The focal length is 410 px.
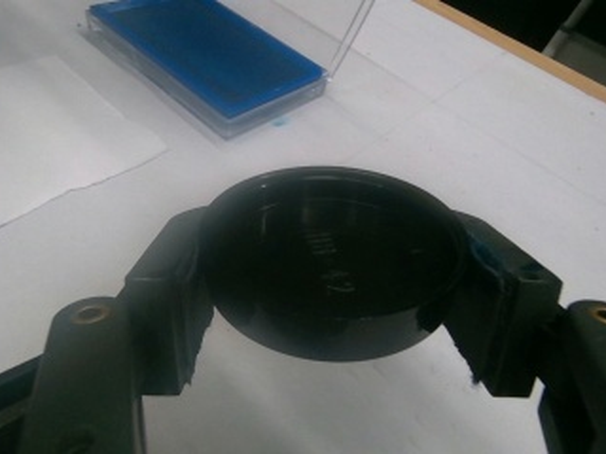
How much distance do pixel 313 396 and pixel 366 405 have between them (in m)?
0.020

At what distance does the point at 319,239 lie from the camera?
90 millimetres

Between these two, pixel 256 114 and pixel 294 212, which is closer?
pixel 294 212

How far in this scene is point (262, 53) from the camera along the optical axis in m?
0.262

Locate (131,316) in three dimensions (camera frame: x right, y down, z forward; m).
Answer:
(-0.026, 0.014, 0.061)

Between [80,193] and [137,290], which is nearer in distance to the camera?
[137,290]

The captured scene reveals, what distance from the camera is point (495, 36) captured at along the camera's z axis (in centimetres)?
46.1

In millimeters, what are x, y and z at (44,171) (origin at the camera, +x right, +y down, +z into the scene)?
(-119, -26, 185)

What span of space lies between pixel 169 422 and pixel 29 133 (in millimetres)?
158

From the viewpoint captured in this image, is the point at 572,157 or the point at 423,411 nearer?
the point at 423,411

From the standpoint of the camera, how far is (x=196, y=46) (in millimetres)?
252

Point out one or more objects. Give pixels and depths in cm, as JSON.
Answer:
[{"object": "black cap", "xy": [330, 258], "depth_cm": 8.7}]

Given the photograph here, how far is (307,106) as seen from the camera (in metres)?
0.263

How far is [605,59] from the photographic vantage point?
1.371 meters

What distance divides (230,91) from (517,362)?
203 millimetres

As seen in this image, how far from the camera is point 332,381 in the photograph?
6.01 inches

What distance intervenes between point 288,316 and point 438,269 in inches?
1.25

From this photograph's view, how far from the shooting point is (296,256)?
87 mm
